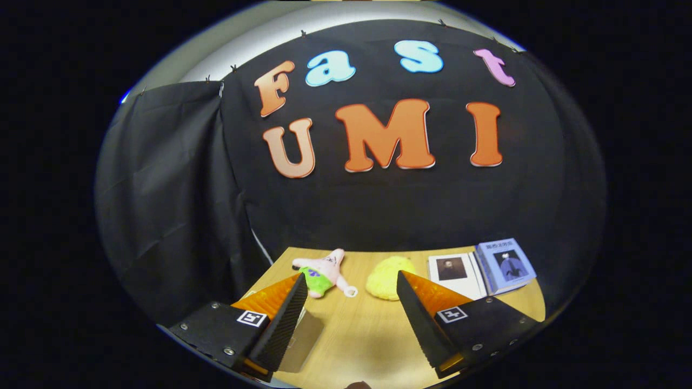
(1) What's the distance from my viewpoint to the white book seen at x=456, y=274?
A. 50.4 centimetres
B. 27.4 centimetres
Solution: A
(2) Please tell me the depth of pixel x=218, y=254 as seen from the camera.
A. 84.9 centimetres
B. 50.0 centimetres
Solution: A
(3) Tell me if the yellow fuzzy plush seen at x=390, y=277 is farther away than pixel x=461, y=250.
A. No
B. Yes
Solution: A
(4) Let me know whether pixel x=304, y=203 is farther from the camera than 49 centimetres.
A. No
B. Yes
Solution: B
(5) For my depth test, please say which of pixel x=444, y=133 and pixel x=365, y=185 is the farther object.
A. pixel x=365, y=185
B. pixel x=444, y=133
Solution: A
